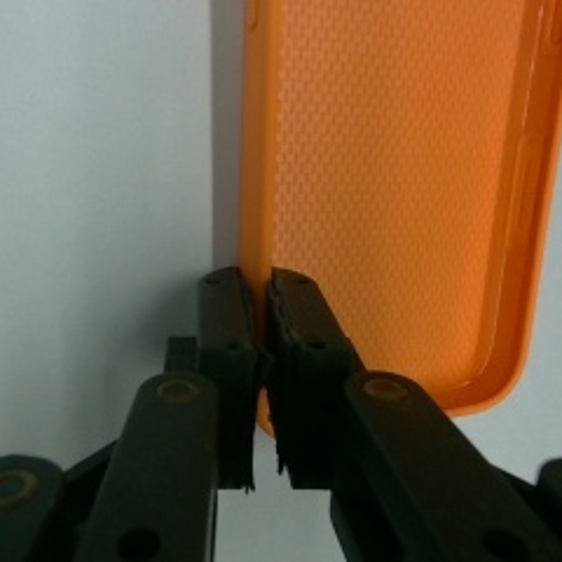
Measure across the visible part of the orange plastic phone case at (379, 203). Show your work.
Actual size ≈ 6.3 cm
Edge pixels: (241, 200), (550, 207)
Apparent size = √((550 - 241)² + (207 - 200)²) = 309 px
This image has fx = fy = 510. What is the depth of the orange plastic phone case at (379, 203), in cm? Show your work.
Distance = focal length · actual size / apparent size = 510 · 6.3 / 309 = 10.4 cm
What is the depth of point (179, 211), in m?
0.10
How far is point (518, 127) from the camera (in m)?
0.10
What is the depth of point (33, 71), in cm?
8.7
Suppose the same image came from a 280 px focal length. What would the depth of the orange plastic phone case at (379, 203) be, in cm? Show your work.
Distance = focal length · actual size / apparent size = 280 · 6.3 / 309 = 5.7 cm
